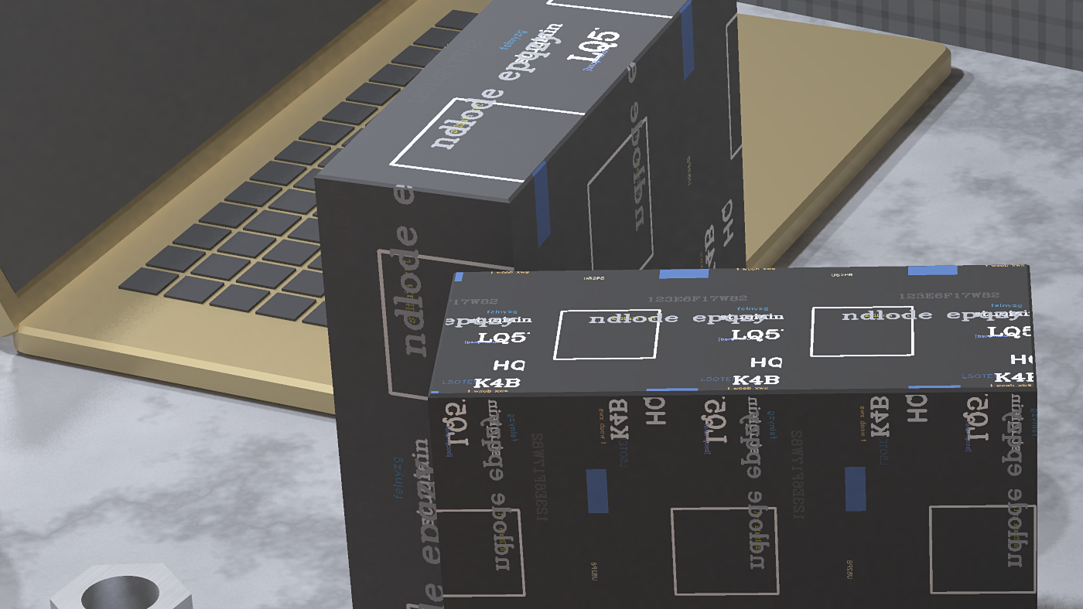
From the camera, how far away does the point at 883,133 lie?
1569 mm

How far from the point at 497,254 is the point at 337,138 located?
50.6 centimetres

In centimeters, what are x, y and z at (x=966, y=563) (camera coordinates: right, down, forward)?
(10.4, 6.4, 100.6)

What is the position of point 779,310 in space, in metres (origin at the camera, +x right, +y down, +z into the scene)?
(0.060, 0.001, 1.025)

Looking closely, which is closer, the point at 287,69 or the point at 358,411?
the point at 358,411

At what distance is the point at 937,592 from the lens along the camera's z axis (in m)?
1.011

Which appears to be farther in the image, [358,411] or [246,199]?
[246,199]

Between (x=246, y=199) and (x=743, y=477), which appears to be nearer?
(x=743, y=477)

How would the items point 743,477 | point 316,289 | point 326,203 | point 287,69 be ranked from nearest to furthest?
point 743,477 < point 326,203 < point 316,289 < point 287,69

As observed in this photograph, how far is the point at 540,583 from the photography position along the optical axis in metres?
1.019

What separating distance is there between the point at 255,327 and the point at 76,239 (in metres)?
0.089

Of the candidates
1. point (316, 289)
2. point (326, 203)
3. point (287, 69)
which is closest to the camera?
point (326, 203)

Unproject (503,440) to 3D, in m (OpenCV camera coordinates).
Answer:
(-0.009, 0.033, 1.000)

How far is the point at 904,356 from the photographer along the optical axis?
1.000 meters

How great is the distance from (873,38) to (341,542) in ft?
1.334

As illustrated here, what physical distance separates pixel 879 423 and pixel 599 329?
0.077 m

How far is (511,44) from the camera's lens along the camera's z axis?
116.0 cm

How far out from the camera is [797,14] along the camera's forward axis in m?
1.692

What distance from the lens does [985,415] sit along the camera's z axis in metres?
0.987

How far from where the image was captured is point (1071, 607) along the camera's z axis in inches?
50.15

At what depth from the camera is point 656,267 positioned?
118.3cm

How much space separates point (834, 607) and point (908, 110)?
1.964 ft

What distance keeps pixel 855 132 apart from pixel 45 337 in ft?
1.064
